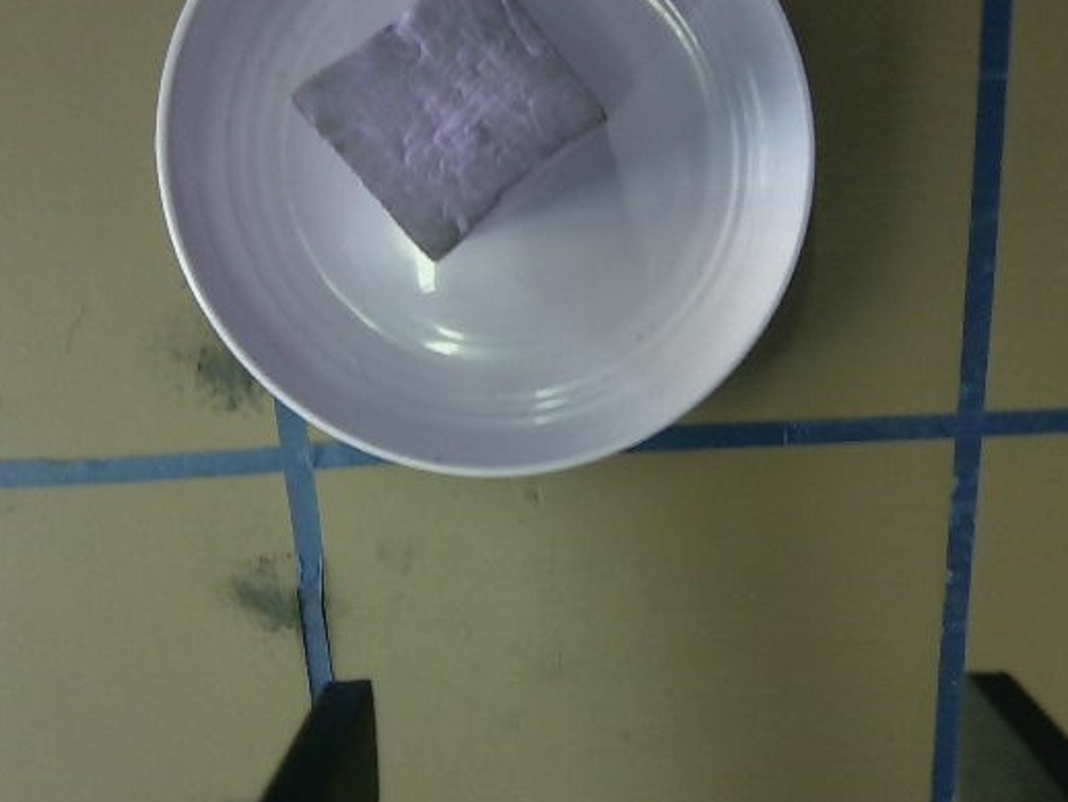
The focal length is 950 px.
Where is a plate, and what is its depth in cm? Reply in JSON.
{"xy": [623, 277], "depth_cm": 32.1}
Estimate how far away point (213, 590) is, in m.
0.35
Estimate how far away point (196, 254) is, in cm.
29.3
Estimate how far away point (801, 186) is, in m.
0.29
